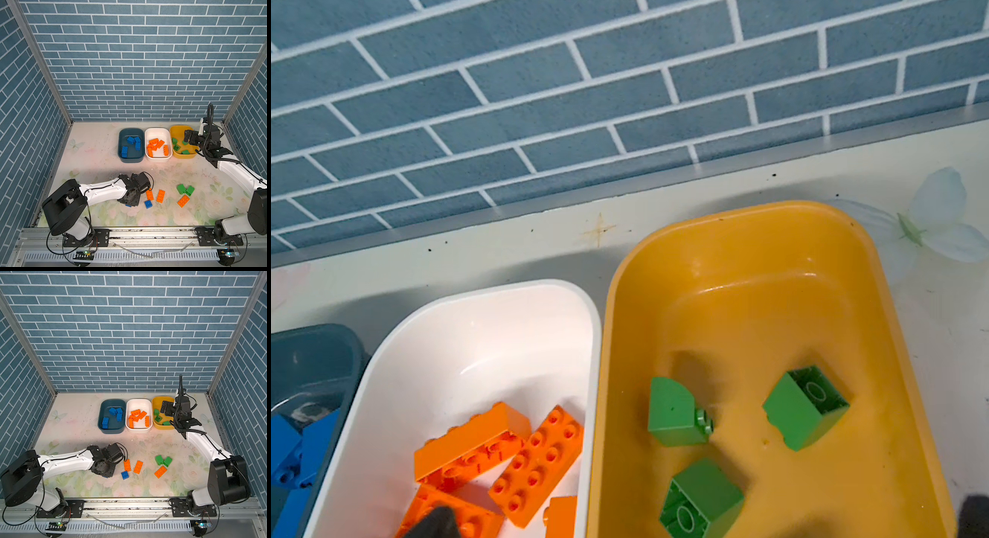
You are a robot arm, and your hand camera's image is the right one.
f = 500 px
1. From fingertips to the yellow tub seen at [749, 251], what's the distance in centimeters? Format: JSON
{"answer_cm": 26.1}
